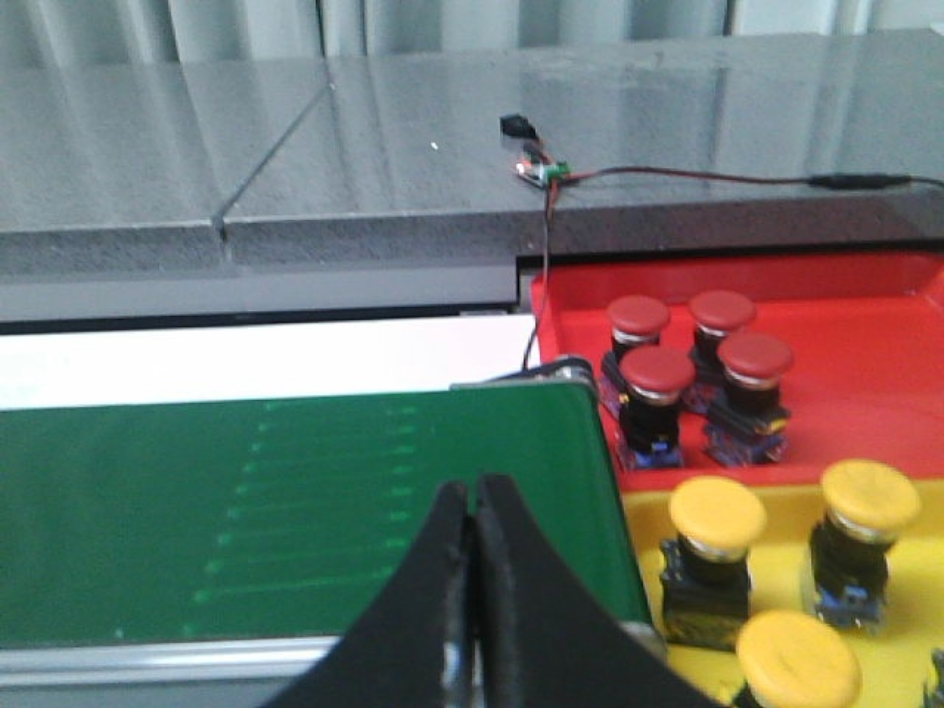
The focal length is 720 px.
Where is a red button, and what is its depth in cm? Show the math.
Position in the image: (660, 369)
Edges: (622, 362), (694, 376)
Size in pixels = sqrt((694 - 622)**2 + (376 - 362)**2) = 73 px
Real size ~ 3.7 cm
Distance = focal length * real size / size in pixels = 720 * 3.7 / 73 = 36.5 cm
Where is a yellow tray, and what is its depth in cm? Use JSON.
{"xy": [893, 657], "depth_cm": 31.8}
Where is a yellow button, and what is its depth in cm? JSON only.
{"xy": [798, 664], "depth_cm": 23.8}
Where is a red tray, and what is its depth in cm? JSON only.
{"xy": [860, 316], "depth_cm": 55.3}
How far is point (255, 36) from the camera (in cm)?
109.9
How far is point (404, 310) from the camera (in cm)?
59.6
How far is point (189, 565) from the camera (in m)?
0.297
